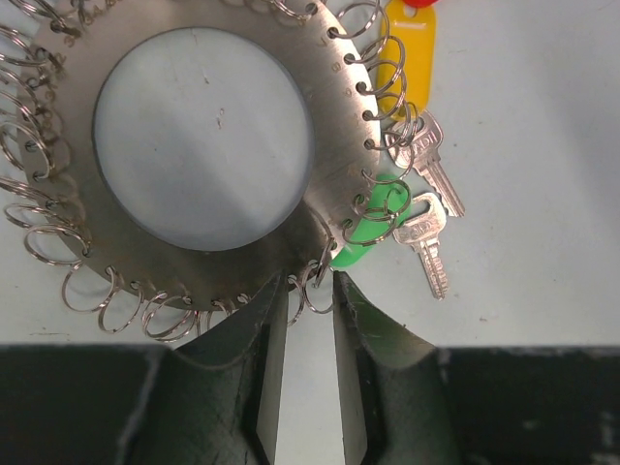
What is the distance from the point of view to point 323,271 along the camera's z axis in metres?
0.168

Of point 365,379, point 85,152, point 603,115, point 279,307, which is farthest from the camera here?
point 603,115

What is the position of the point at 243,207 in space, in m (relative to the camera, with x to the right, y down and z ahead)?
(-0.030, -0.012, 0.161)

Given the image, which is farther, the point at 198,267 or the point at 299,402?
the point at 299,402

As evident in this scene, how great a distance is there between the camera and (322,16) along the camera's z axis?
0.146 metres

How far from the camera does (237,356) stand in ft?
0.232

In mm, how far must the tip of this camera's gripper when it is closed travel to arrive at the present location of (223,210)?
47

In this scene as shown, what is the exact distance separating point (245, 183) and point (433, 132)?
8.3cm

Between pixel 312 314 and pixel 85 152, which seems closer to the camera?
pixel 85 152

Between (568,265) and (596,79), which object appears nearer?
(596,79)

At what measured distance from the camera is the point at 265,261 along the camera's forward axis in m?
0.164

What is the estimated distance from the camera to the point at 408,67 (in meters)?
0.153

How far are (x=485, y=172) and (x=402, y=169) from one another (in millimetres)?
39

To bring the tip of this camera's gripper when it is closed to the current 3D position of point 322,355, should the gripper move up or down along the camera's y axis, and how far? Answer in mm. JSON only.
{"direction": "down", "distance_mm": 40}

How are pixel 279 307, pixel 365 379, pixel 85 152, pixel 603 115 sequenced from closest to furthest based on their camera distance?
pixel 365 379 → pixel 279 307 → pixel 85 152 → pixel 603 115

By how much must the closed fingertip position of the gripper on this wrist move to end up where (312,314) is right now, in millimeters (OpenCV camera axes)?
(1, 19, 26)

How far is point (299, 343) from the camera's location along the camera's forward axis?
0.179 metres

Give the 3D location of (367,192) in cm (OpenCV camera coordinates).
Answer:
(2.3, -1.9, 16.3)

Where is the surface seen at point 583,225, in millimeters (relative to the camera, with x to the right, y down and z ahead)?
(131, -5, 182)

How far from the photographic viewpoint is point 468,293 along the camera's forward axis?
0.601ft

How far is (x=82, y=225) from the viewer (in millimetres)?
153

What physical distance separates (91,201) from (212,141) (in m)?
0.054

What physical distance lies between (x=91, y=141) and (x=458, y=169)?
153 mm

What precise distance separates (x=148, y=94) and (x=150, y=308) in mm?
90

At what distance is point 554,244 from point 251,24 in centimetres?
16.9

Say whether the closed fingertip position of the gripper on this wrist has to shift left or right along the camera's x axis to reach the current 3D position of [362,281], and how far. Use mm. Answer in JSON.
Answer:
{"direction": "right", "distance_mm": 25}

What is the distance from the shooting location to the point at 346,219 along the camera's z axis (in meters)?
0.165
